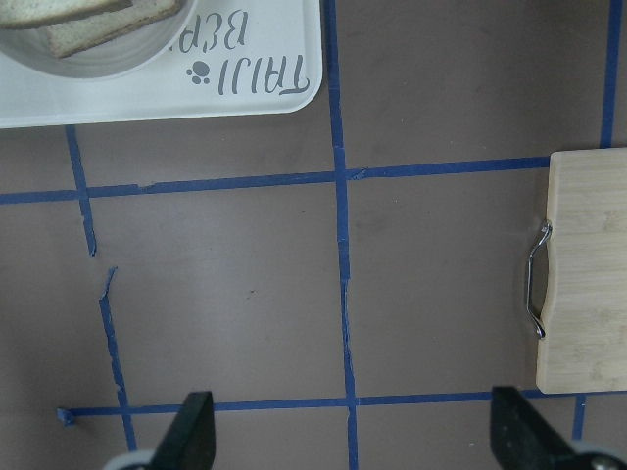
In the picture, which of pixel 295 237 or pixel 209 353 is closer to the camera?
pixel 295 237

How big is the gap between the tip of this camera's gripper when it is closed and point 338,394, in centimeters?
33.4

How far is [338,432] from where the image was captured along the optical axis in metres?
0.489

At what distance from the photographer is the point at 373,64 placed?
394 millimetres

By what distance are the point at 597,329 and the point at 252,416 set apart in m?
0.356

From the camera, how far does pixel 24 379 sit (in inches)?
19.00

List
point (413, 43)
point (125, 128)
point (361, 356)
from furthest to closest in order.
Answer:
1. point (361, 356)
2. point (125, 128)
3. point (413, 43)

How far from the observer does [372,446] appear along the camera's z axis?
49.2 centimetres

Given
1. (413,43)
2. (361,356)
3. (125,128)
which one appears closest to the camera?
(413,43)

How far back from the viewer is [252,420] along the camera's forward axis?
1.601ft

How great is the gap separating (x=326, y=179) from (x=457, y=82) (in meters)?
0.141

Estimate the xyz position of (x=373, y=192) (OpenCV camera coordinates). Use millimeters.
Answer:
(55, -41, 422)

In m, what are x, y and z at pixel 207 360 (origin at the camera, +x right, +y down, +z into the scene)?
(-0.111, 0.128, 0.471)

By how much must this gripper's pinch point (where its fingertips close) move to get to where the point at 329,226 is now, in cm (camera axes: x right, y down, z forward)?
(0.2, -6.7, 27.2)

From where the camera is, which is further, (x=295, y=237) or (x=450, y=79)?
(x=295, y=237)

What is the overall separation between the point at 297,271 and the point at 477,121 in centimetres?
21.5

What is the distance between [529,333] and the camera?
1.482 ft

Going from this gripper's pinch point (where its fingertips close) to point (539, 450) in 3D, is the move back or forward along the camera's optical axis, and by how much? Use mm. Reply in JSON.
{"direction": "back", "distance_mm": 46}

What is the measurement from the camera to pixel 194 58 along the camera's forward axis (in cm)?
39.7

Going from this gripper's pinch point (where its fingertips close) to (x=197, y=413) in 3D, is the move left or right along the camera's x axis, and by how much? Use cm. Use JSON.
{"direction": "left", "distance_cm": 4.6}

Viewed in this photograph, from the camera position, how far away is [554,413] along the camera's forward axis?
473mm

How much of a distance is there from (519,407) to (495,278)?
331 millimetres

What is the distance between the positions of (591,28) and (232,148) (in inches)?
12.75

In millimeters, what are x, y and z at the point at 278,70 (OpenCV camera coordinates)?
(-31, -145, 396)

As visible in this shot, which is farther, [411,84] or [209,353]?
[209,353]

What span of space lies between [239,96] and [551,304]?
34.7 cm

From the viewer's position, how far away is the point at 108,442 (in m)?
0.501
